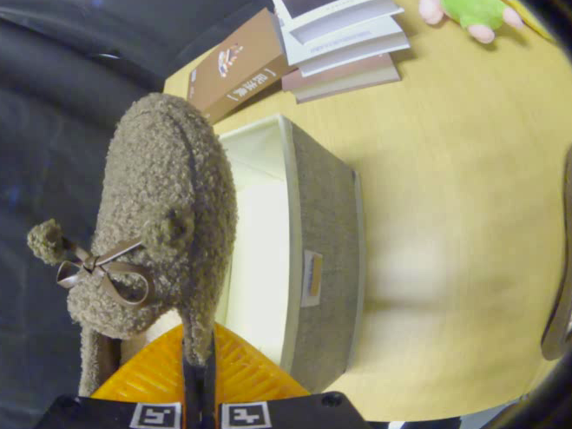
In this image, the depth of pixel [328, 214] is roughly 24.1 cm.
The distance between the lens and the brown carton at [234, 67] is 44.2 cm.
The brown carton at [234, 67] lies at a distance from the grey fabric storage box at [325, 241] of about 40.4 cm.
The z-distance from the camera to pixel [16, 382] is 34.5 cm.
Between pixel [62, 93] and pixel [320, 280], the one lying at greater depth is pixel [62, 93].
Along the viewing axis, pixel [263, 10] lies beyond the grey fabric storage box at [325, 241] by 19.2 cm.
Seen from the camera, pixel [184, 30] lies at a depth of 66.6 cm.
